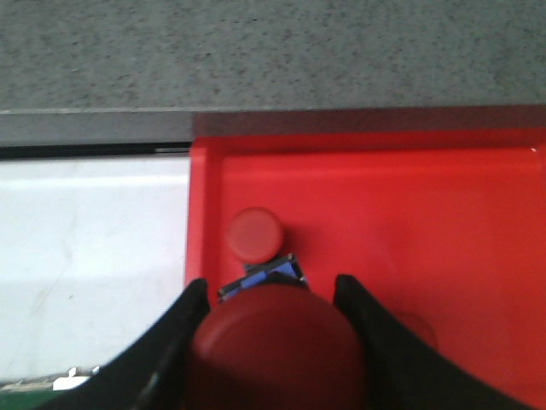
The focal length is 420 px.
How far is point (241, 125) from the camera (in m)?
0.31
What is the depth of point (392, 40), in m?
0.31
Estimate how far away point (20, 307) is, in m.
0.33
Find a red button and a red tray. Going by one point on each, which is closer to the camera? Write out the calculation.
Red button: at (277, 346), depth ≈ 7.6 cm
Red tray: at (426, 222), depth ≈ 35.5 cm
Compare the depths: 7.6 < 35.5
Closer: red button
